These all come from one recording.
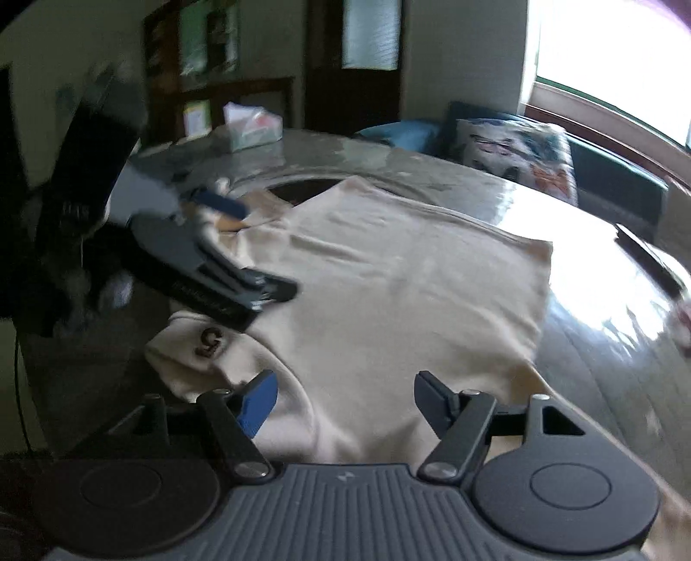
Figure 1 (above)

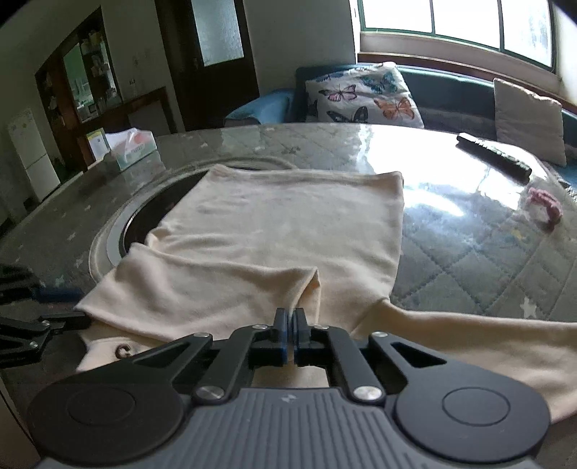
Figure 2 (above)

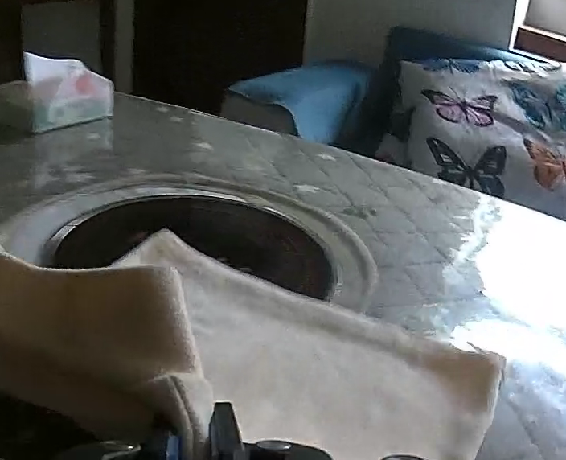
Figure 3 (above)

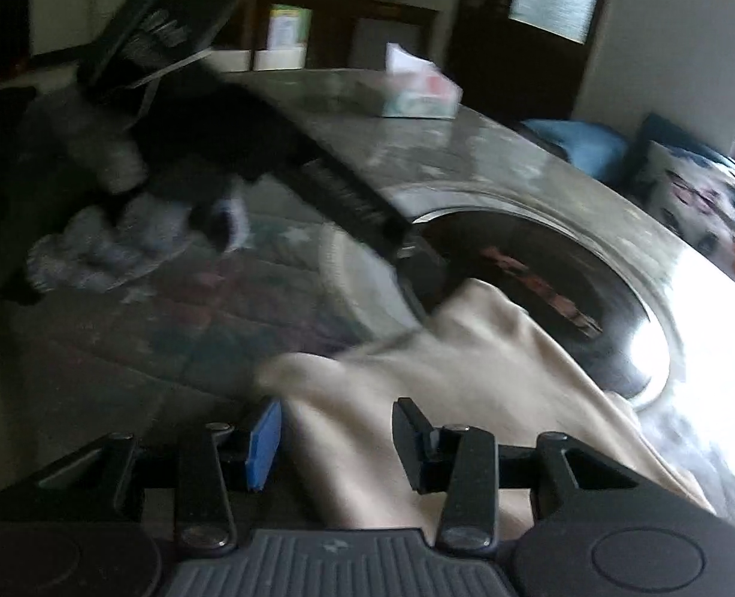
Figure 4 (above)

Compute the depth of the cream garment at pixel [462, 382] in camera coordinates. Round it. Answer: About 8 inches
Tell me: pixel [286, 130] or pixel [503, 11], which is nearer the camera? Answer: Pixel [286, 130]
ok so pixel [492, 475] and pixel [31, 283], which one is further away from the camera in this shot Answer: Pixel [31, 283]
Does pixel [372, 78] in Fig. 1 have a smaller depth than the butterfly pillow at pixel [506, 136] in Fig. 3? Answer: No
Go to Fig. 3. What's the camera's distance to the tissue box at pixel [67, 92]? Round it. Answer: About 29 inches
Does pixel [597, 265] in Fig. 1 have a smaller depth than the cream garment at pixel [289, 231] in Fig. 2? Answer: No
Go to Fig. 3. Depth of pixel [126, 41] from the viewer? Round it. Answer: About 104 inches
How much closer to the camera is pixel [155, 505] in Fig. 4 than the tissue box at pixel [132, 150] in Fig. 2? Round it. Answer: 15 inches
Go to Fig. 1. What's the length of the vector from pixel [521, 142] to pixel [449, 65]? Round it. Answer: About 29 inches
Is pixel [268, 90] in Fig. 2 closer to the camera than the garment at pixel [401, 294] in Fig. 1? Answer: No
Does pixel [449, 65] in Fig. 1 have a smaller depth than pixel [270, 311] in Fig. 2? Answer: No
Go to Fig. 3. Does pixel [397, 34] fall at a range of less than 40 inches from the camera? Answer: No
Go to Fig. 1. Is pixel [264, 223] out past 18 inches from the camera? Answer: No
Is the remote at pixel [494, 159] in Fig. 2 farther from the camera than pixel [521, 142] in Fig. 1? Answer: No
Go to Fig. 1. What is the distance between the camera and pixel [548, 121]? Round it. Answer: About 61 inches
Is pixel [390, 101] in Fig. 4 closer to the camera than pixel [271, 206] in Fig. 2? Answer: No
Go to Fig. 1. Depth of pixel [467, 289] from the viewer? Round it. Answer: About 10 inches
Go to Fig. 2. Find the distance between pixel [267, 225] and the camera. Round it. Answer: About 11 inches
